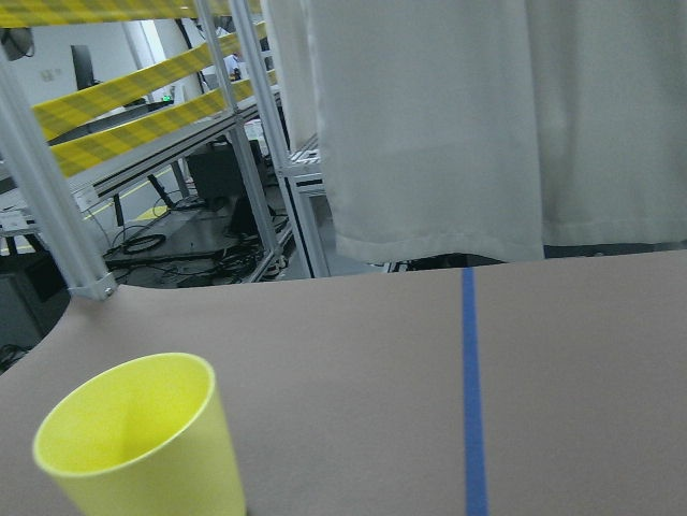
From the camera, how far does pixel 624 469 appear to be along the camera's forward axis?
9.32 inches

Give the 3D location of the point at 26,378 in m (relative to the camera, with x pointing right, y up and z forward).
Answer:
(-0.272, -0.102, 0.426)

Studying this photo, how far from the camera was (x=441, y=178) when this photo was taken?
986 millimetres

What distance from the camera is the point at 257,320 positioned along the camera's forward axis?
1.438 feet

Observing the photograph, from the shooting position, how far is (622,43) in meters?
0.817

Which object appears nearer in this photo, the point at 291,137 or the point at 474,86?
the point at 474,86

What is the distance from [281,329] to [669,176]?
2.705ft

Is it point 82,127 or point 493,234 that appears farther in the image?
point 82,127

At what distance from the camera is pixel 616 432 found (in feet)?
0.842

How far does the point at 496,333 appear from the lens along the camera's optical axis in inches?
13.87

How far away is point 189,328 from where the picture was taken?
1.474 ft

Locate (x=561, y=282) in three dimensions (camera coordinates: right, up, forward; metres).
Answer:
(0.173, -0.017, 0.395)

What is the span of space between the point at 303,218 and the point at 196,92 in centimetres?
126.2

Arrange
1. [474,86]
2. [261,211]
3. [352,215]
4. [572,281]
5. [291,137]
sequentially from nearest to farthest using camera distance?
[572,281] → [474,86] → [352,215] → [291,137] → [261,211]

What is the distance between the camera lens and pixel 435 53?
0.878 meters

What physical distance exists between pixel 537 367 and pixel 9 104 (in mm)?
479

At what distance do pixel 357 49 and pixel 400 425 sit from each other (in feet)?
2.554

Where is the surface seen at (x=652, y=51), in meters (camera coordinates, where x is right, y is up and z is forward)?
(0.509, 0.344, 0.816)

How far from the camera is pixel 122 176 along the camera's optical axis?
145.4 cm

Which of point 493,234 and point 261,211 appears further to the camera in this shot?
point 261,211

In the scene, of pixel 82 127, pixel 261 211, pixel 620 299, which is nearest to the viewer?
pixel 620 299

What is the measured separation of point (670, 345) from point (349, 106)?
2.485ft

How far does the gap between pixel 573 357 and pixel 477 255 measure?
0.766 meters
